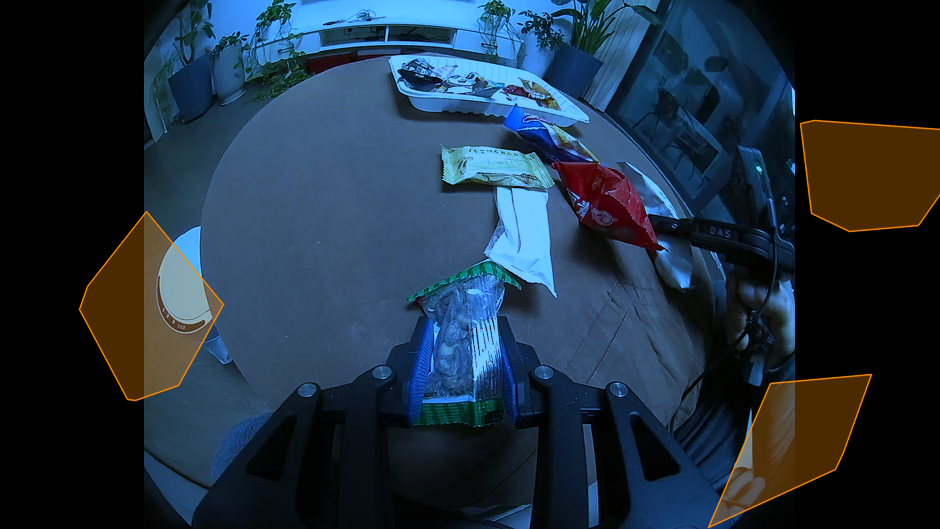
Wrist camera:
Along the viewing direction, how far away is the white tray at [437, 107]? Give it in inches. 9.5 in
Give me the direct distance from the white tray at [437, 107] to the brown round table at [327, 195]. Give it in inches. 6.5 in
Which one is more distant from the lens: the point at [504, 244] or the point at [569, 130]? The point at [569, 130]
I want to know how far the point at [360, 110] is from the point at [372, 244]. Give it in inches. 7.7 in
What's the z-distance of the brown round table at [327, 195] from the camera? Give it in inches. 6.5 in
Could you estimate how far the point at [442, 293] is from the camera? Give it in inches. 4.8 in
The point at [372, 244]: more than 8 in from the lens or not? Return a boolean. False
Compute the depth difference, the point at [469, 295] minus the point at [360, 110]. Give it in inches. -4.7 in
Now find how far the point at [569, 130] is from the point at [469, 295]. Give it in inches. 13.5 in
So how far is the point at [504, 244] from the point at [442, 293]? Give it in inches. 2.2 in
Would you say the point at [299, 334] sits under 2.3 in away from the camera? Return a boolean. False
